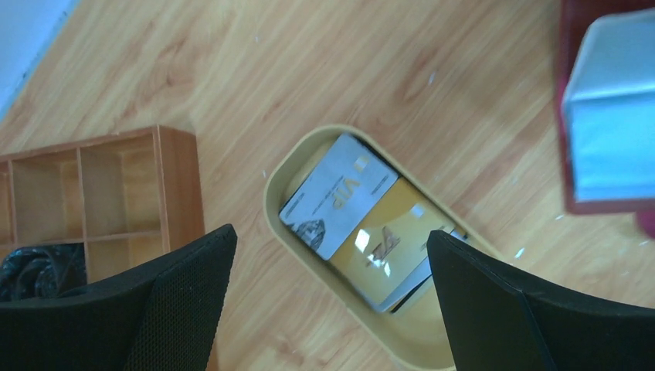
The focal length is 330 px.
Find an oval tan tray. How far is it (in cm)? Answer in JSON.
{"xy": [408, 331], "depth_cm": 26.2}
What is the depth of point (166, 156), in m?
0.28
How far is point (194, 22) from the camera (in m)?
0.33
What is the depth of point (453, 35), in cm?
26.6
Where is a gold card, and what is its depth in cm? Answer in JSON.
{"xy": [383, 251], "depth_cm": 25.4}
